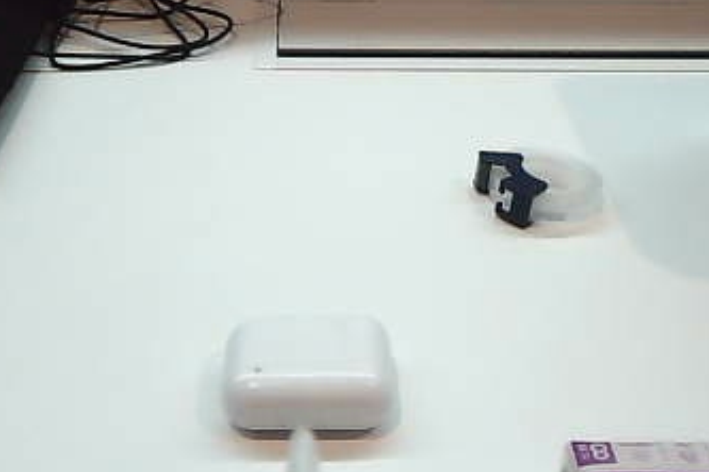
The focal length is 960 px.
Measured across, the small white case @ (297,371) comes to 37 mm.
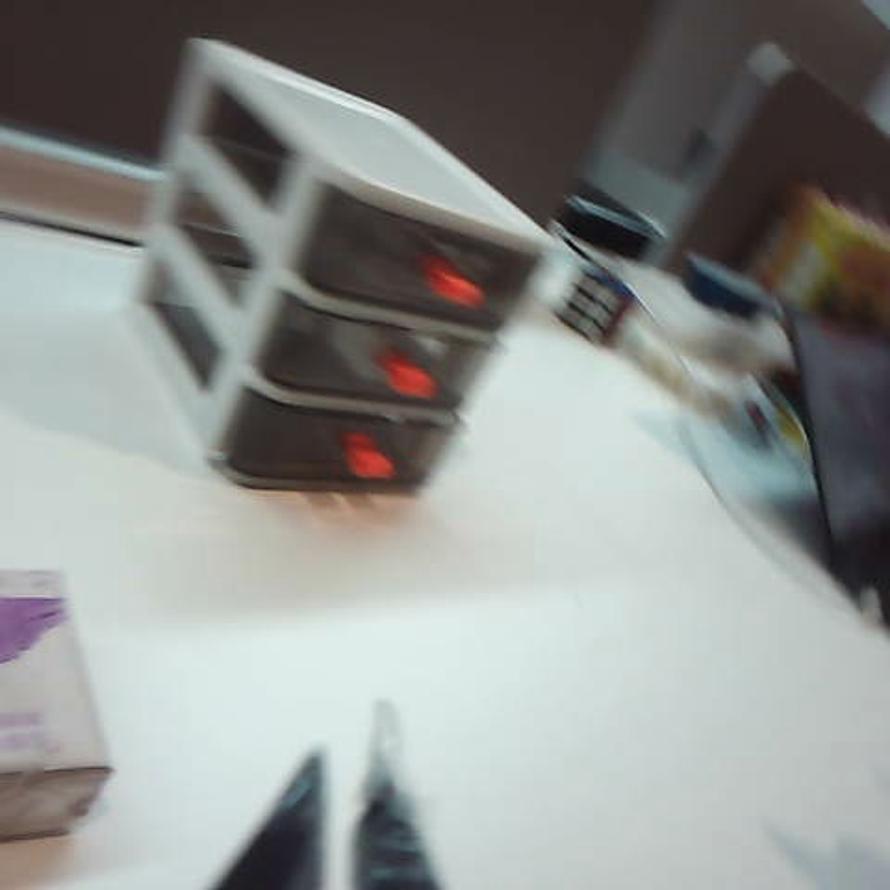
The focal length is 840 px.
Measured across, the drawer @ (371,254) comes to 40 mm.
